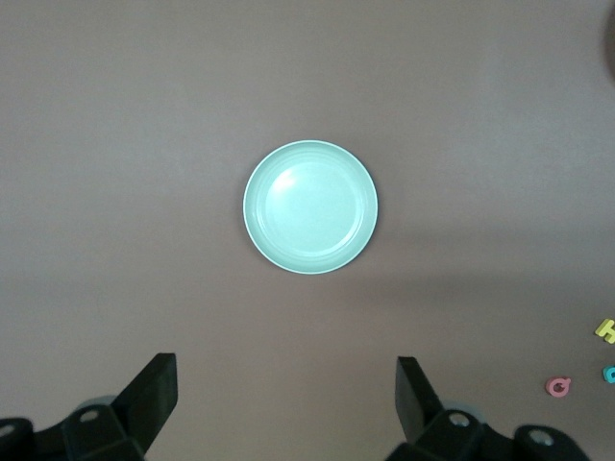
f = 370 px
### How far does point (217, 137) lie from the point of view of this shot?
56.9 centimetres

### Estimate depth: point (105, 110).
56.5 centimetres

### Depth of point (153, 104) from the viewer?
56.3 centimetres

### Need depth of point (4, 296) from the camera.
60.2 centimetres

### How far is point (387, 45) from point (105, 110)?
43.8 centimetres

